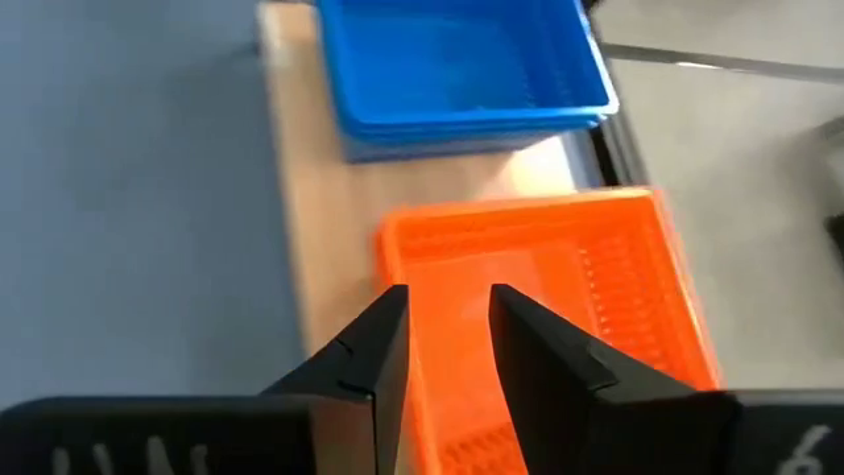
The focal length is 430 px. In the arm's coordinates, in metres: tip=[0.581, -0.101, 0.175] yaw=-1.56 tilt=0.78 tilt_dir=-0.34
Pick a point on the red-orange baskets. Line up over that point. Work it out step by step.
Red-orange baskets: pixel (567, 265)
Going straight down, the gripper lands at: (347, 358)
Gap right in the image ≈ 0.123 m
Gap up in the image ≈ 0.053 m
Image right, in the arm's axes = (cos(yaw), sin(yaw)) = (cos(-1.56), sin(-1.56)) = (0.011, -1.000)
Image up, in the arm's axes = (-sin(yaw), cos(yaw)) = (1.000, 0.011)
Move = gap right × image right + gap up × image up = 0.123 × (0.011, -1.000) + 0.053 × (1.000, 0.011) = (0.054, -0.122) m
New position = tip + move = (0.581, -0.101) + (0.054, -0.122) = (0.635, -0.223) m
Distance to move = √(0.054² + (-0.122)²) = 0.133 m
Lined up to begin with (within 0.02 m)? 0.133 ≥ 0.02, so no
